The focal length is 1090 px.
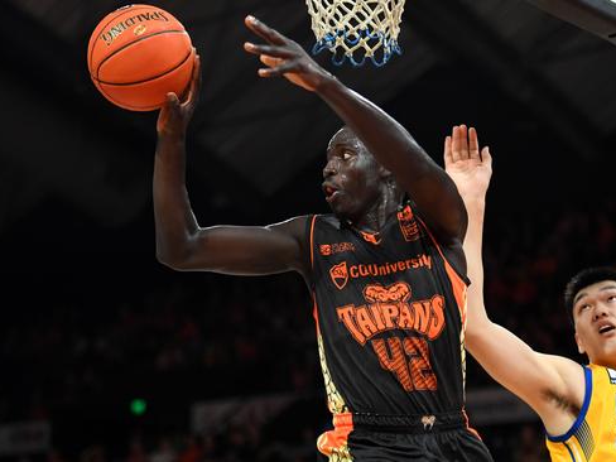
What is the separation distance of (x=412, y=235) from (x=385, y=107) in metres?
12.5

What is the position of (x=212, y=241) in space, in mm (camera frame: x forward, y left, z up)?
(3560, 311, -35)

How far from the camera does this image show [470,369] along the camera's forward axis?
13257 mm

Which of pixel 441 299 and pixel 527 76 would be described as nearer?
pixel 441 299

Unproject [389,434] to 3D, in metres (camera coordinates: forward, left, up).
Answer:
(3.38, -0.25, -0.64)

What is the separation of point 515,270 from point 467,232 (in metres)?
11.7

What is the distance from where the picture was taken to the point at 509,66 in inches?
602

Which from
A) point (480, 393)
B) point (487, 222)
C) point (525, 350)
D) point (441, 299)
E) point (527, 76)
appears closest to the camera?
point (441, 299)

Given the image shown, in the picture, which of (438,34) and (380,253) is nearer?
(380,253)

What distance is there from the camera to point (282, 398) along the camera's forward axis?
571 inches

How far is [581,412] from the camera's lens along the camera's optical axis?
15.0 ft

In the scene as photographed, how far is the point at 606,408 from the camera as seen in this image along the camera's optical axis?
14.9 feet

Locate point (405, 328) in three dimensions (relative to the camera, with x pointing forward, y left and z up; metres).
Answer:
(3.45, -0.31, -0.31)

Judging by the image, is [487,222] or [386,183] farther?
[487,222]

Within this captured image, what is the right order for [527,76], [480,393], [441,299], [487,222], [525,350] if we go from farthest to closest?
[487,222], [527,76], [480,393], [525,350], [441,299]

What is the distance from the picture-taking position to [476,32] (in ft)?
47.1

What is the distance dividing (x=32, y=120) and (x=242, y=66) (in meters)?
4.08

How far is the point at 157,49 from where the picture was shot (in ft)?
11.9

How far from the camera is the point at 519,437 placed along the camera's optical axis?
39.7ft

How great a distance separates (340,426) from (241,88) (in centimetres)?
1315

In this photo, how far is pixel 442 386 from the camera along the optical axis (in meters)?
3.44

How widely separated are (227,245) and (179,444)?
11796mm

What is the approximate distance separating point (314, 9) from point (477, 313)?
1.37 meters
